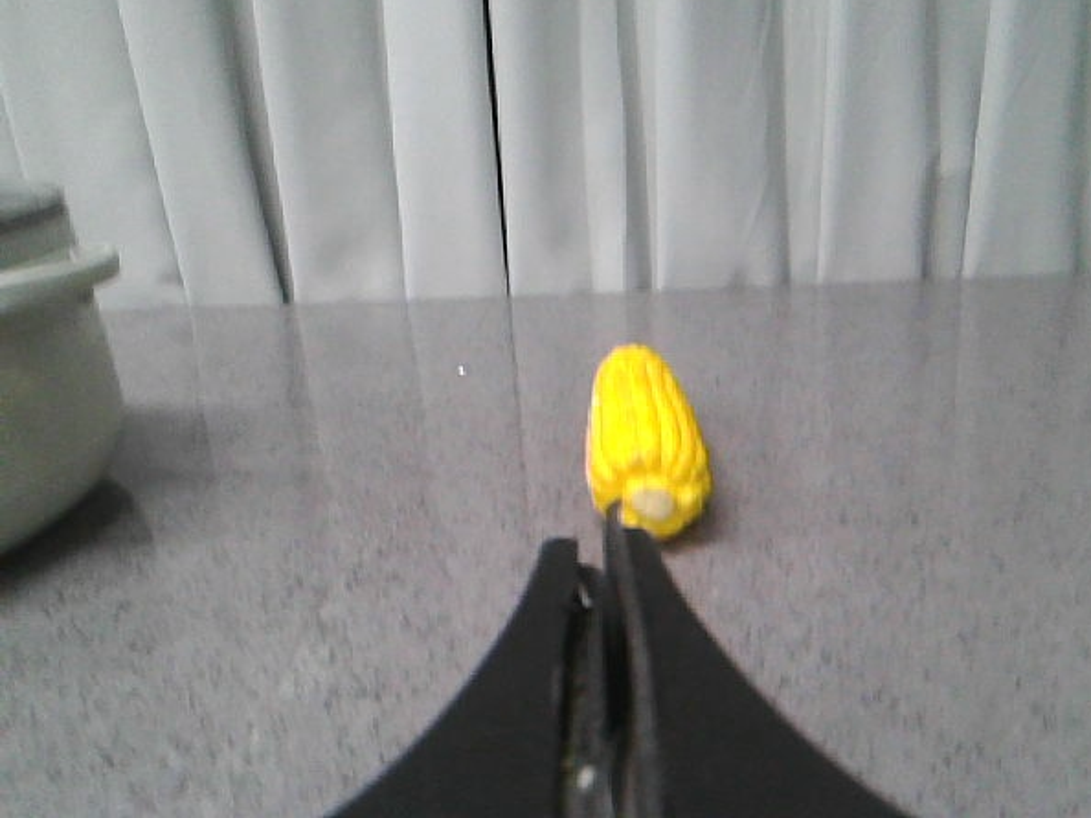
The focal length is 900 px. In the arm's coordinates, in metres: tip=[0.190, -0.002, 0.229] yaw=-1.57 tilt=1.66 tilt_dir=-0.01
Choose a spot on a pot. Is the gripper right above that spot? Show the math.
Pot: pixel (59, 381)
Where the gripper would land: below the picture
Gap right in the picture ≈ -0.227 m
Gap up in the picture ≈ 0.259 m
Picture right, in the arm's axes = (cos(yaw), sin(yaw)) = (cos(-1.57), sin(-1.57)) = (0.001, -1.000)
Picture up, in the arm's axes = (-sin(yaw), cos(yaw)) = (1.000, 0.001)
Move = gap right × picture right + gap up × picture up = -0.227 × (0.001, -1.000) + 0.259 × (1.000, 0.001) = (0.259, 0.227) m
Target = tip + move = (0.190, -0.002) + (0.259, 0.227) = (0.449, 0.225) m
Distance to move = √(0.259² + 0.227²) = 0.344 m
Lined up (within 0.02 m)? 0.344 ≥ 0.02, so no
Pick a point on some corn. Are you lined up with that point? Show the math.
Corn: pixel (647, 460)
Where the gripper would land: below the picture
Gap right in the picture ≈ 0.014 m
Gap up in the picture ≈ 0.230 m
Picture right, in the arm's axes = (cos(yaw), sin(yaw)) = (cos(-1.57), sin(-1.57)) = (0.001, -1.000)
Picture up, in the arm's axes = (-sin(yaw), cos(yaw)) = (1.000, 0.001)
Move = gap right × picture right + gap up × picture up = 0.014 × (0.001, -1.000) + 0.230 × (1.000, 0.001) = (0.230, -0.014) m
Target = tip + move = (0.190, -0.002) + (0.230, -0.014) = (0.420, -0.016) m
Distance to move = √(0.230² + (-0.014)²) = 0.230 m
Lined up (within 0.02 m)? 0.230 ≥ 0.02, so no
